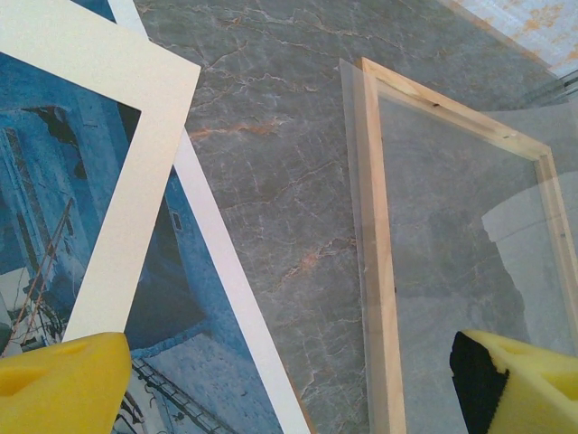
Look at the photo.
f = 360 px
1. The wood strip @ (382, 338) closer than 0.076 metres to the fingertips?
No.
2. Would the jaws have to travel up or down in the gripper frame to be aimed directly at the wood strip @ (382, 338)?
Down.
